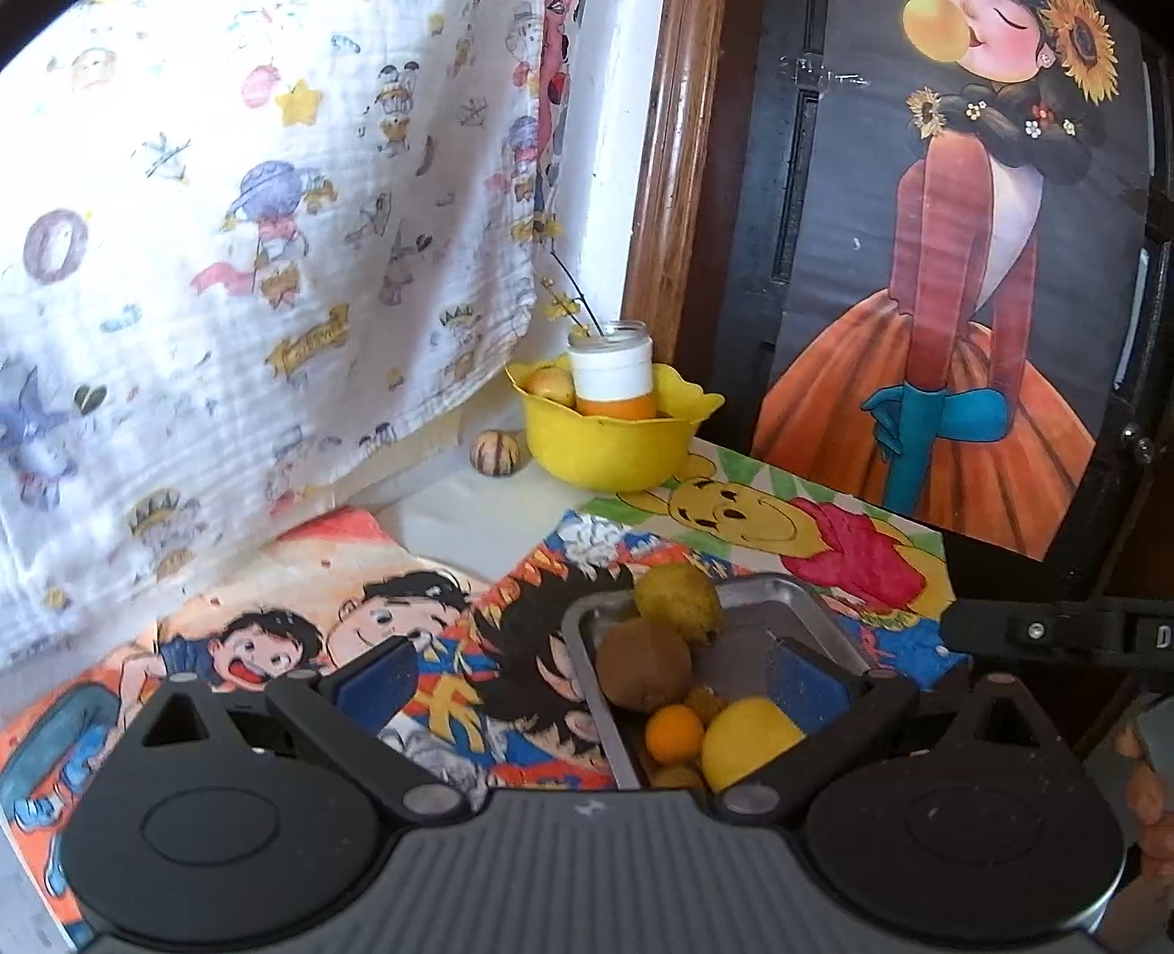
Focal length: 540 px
Query: distance camera the yellow bowl at (605, 455)
[cm]
Result: 50.0
Query: Could you tell me whether the brown kiwi at (642, 657) would fit into a gap 3.3 cm wide? Return a boolean.
Result: False
Query: Depth check: which is nearer the camera, the metal tray at (764, 607) or the small fruit at (674, 733)?
Result: small fruit
